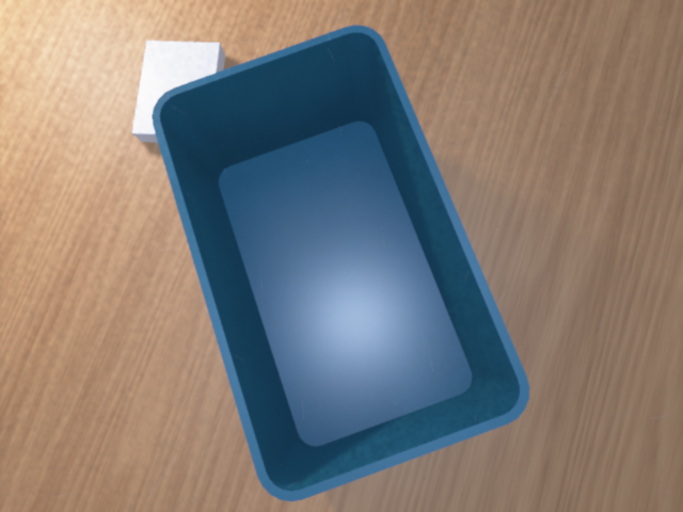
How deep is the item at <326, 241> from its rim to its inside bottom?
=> About 17.3 centimeters.
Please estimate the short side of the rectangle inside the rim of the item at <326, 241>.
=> About 20.6 centimeters.
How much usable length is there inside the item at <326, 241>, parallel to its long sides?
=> About 35.0 centimeters.
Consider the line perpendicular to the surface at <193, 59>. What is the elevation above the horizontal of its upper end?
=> About 90 degrees.
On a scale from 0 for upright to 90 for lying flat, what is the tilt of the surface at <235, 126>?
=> About 0 degrees.
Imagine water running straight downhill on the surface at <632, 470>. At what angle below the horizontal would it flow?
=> About 0 degrees.
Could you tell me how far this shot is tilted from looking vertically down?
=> About 11 degrees.
